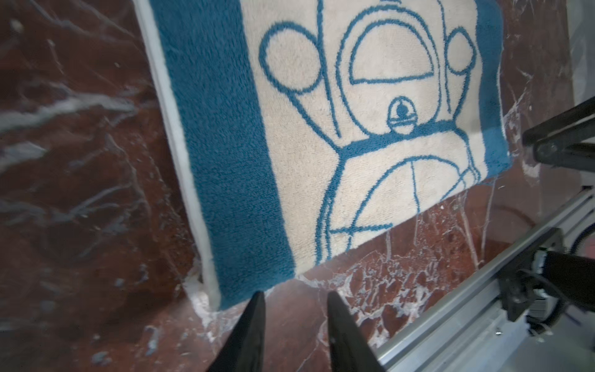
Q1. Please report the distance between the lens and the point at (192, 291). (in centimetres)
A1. 13.5

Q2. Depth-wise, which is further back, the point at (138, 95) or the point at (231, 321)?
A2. point at (231, 321)

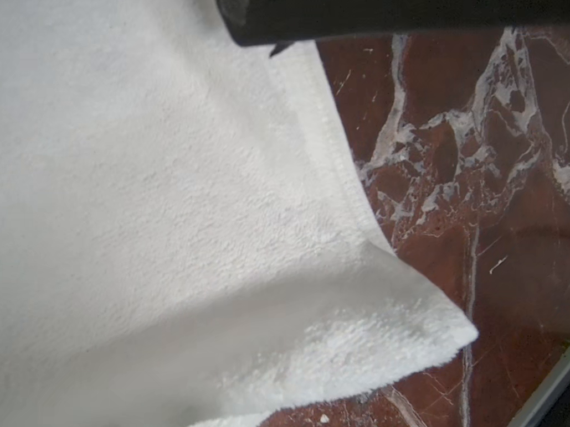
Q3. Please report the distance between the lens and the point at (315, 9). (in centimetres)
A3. 9.7

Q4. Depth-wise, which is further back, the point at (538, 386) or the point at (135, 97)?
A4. point at (538, 386)

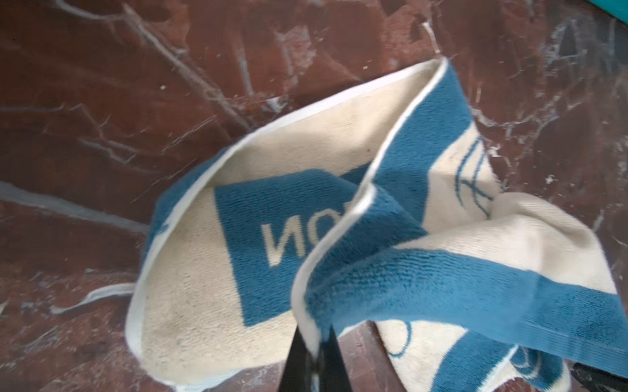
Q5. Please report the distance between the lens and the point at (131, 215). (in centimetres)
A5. 13.7

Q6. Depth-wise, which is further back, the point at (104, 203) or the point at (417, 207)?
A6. point at (417, 207)

